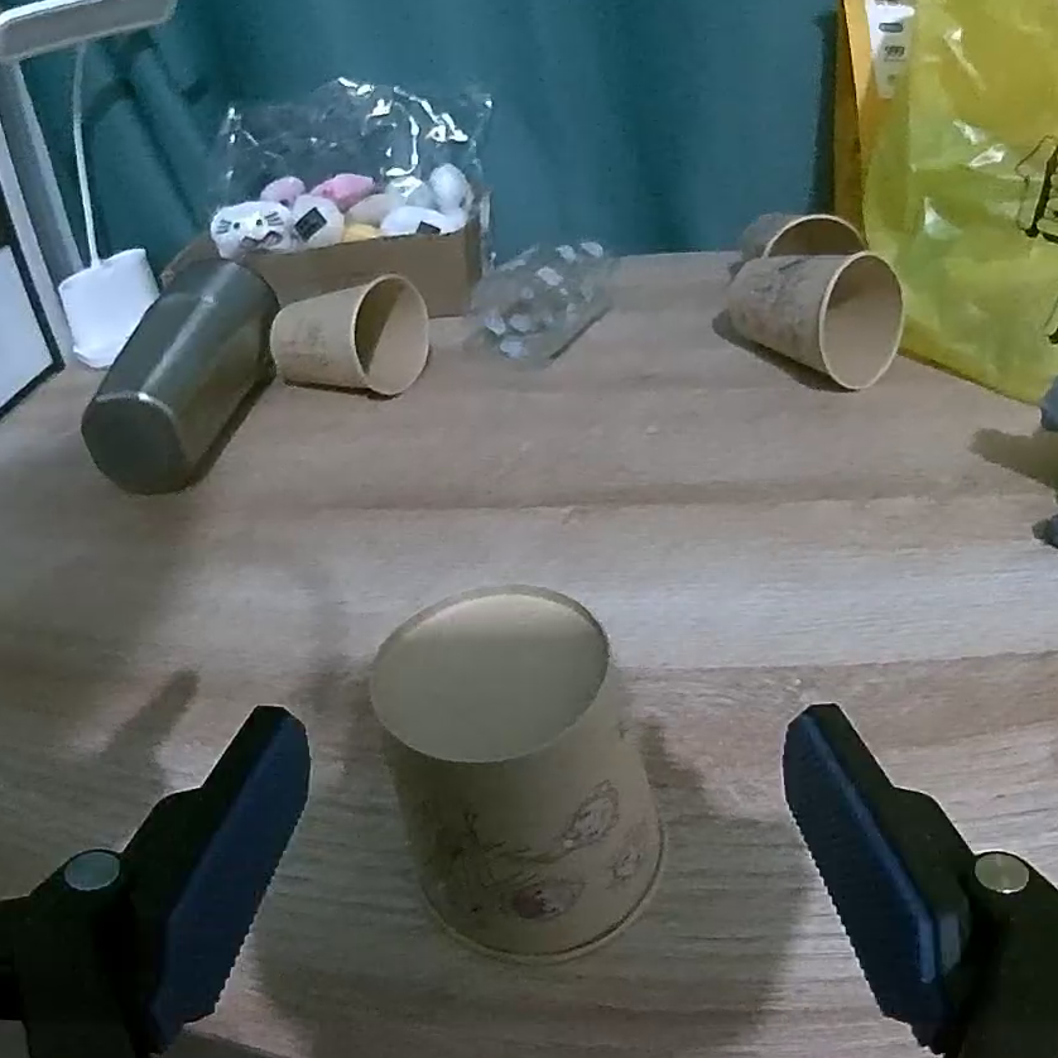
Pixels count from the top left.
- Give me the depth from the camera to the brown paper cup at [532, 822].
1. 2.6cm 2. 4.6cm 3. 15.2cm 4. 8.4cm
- 3. 15.2cm
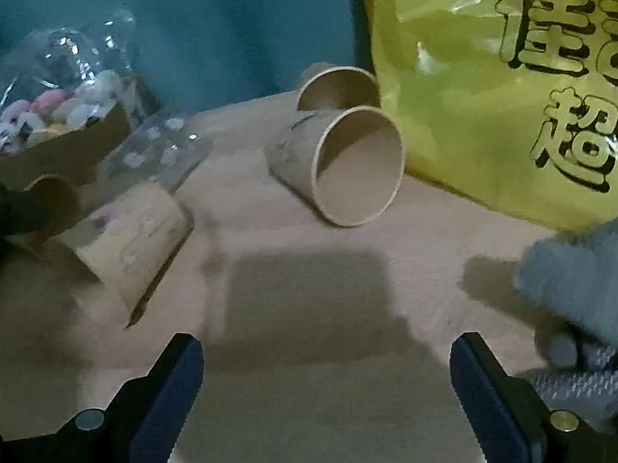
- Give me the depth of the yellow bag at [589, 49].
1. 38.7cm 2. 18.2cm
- 2. 18.2cm
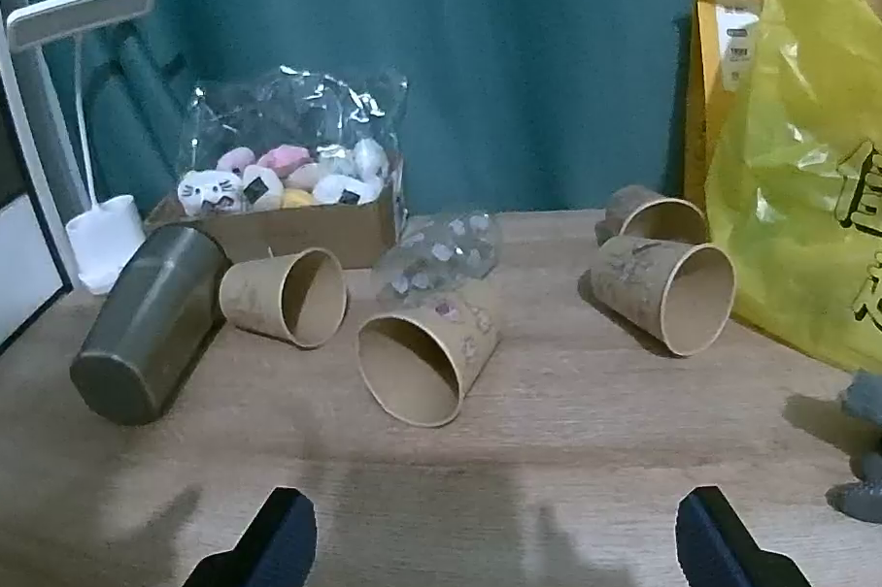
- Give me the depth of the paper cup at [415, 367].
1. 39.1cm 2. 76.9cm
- 1. 39.1cm
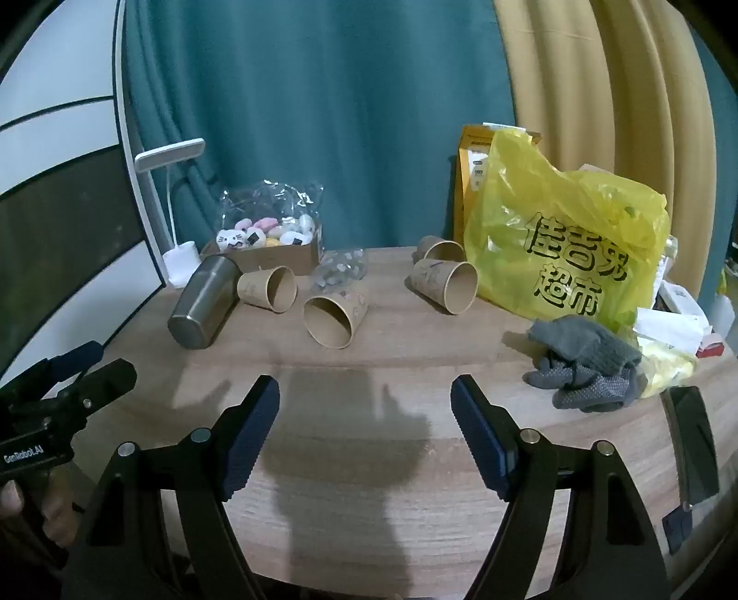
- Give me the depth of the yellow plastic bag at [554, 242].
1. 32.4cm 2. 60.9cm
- 1. 32.4cm
